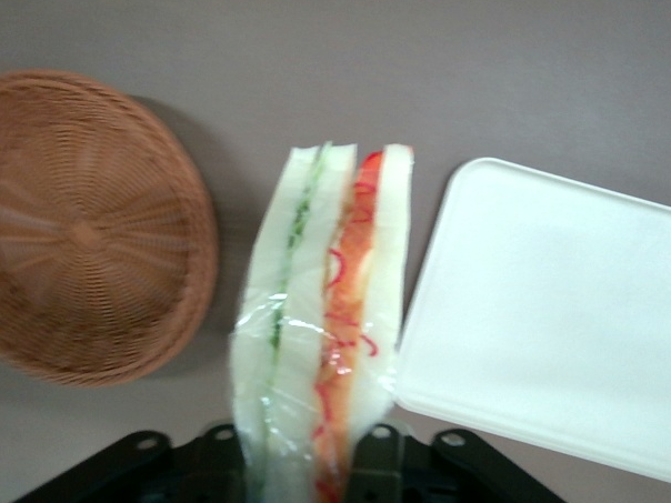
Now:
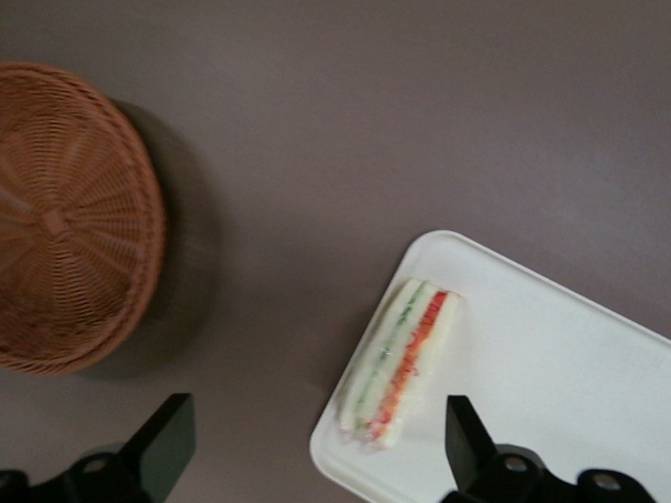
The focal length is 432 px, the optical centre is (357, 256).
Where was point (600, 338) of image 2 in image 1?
[635, 226]
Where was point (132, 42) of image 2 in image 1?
[122, 30]
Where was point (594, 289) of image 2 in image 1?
[623, 183]
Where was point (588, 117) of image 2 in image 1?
[595, 22]
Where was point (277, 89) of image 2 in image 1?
[288, 51]
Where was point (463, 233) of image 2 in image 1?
[500, 157]
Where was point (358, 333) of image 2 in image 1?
[415, 273]
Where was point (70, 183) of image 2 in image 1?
[92, 190]
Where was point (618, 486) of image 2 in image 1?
on the gripper
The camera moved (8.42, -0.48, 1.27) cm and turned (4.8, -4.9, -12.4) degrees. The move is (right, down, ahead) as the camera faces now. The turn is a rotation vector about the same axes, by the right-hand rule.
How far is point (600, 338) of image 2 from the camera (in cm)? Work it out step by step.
Match in image 1: (635, 226)
Lens distortion: small
Corrected for the turn = (635, 226) rotated by (-4.8, 4.9, 12.4) degrees = (687, 330)
Parallax in x = 687 - 600 = 87 px
Pixels from centre = 687 - 357 = 330 px
Depth = (focal length * move right - pixels from centre * move ahead) / parallax = (432 * 8.42 - 330 * 1.27) / 87 = (3637.44 - 419.1) / 87 = 3218.34 / 87 = 37.0 cm
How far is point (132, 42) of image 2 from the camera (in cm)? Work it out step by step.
Match in image 1: (122, 30)
Lens distortion: small
Corrected for the turn = (122, 30) rotated by (-4.8, 4.9, 12.4) degrees = (221, 44)
Parallax in x = 221 - 132 = 89 px
Pixels from centre = 221 - 357 = -136 px
Depth = (focal length * move right - pixels from centre * move ahead) / parallax = (432 * 8.42 - (-136) * 1.27) / 89 = (3637.44 - (-172.72)) / 89 = 3810.16 / 89 = 42.8 cm
